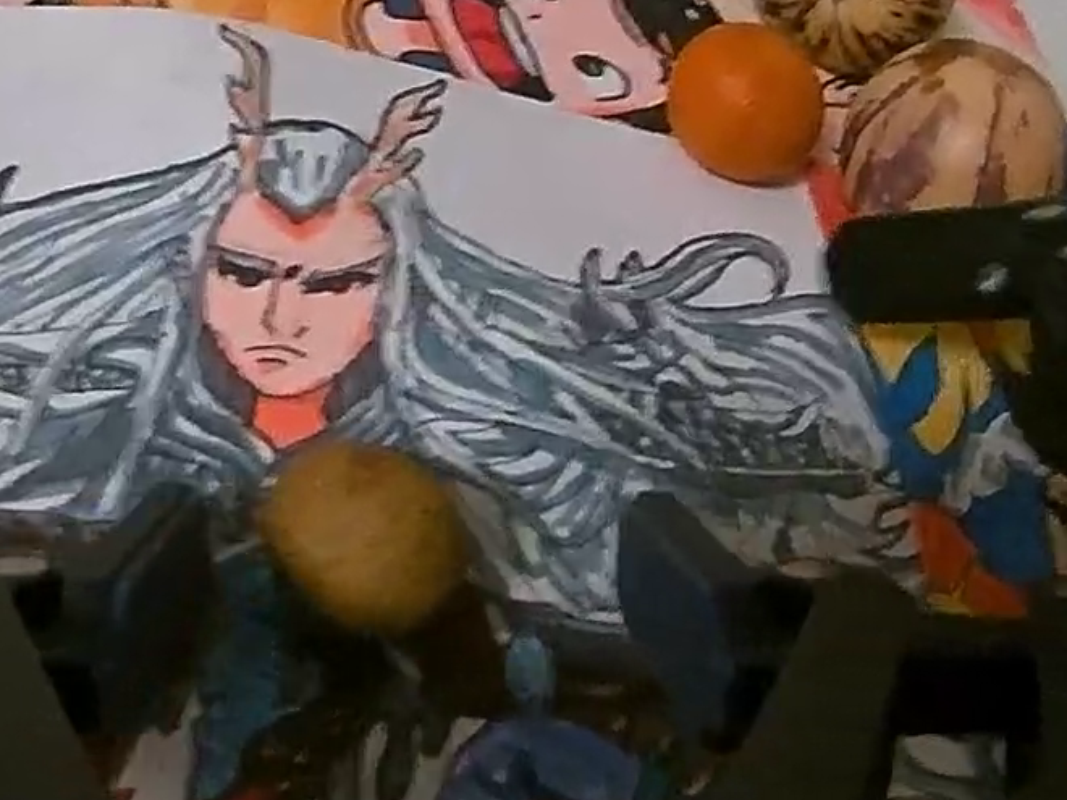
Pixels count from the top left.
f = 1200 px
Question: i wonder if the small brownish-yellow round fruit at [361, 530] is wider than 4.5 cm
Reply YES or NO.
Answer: NO

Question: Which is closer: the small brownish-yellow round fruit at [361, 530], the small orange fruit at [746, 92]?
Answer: small brownish-yellow round fruit

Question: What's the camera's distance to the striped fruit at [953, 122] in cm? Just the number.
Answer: 21.9

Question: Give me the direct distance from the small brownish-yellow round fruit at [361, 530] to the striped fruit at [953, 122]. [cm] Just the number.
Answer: 14.4

